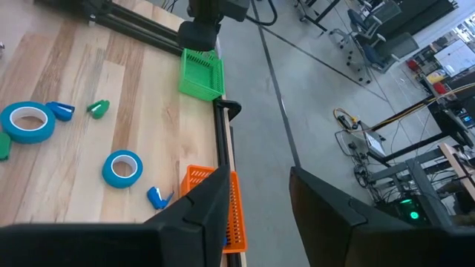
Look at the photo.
How far is the blue tape roll located at (28, 108) displaced sideways from the gripper fingers? (in centimeters) A rough figure will do. Write numbers in words.
Thirty-three centimetres to the left.

How distant is the orange bin located at (198, 173) from the gripper fingertips? (in centimeters) A rough figure will do. Write numbers in words.
Thirty-seven centimetres.

What's the forward offset of the blue tape roll located at (28, 108) from the fingertips along the tool axis? (in centimeters) A rough figure will do. Write numbers in words.
Twenty-six centimetres.

